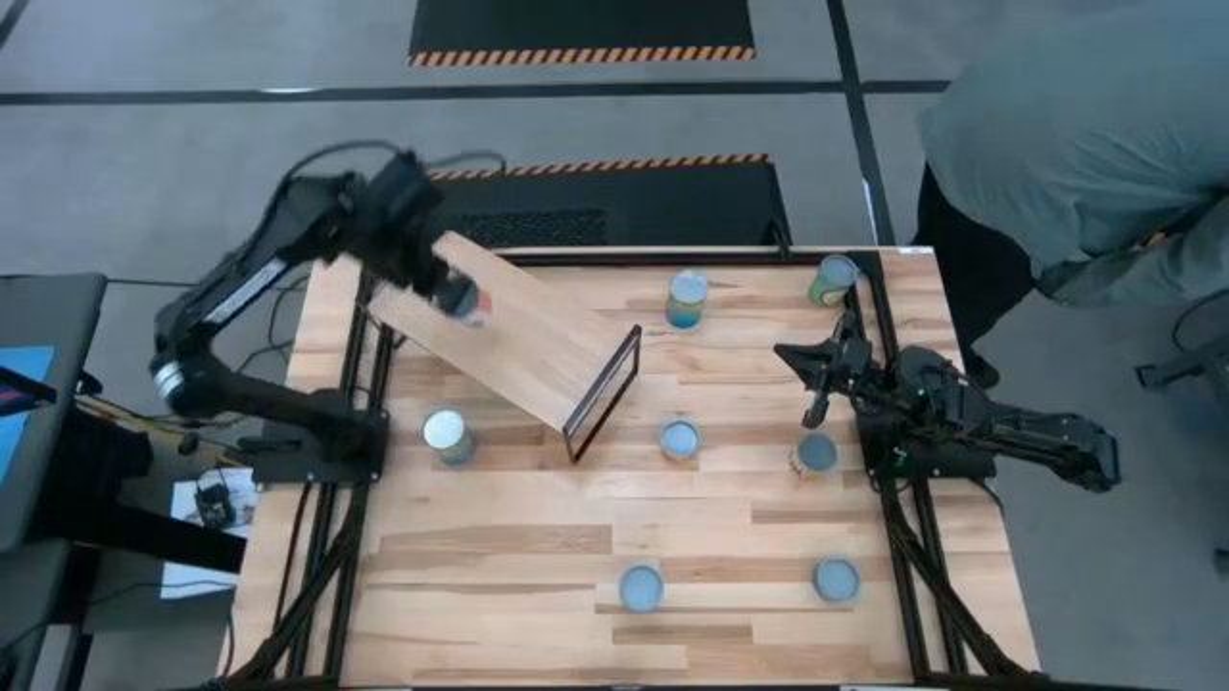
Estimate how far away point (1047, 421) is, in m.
0.841
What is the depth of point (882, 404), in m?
0.867
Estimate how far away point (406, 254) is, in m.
0.746
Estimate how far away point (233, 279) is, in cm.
62.2
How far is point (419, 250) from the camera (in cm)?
77.2
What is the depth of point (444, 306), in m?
0.757
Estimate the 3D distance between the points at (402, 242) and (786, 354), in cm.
55.3
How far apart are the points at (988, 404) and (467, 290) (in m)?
0.727
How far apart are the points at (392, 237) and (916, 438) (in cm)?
77.7
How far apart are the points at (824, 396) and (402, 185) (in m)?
0.610
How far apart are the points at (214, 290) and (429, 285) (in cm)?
23.6
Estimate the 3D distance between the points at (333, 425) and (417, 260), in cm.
30.6
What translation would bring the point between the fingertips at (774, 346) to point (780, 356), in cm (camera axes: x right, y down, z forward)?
0.7, 1.4, -0.6
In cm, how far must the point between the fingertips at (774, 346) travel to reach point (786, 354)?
2.3
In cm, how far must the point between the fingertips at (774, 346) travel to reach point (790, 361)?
3.3
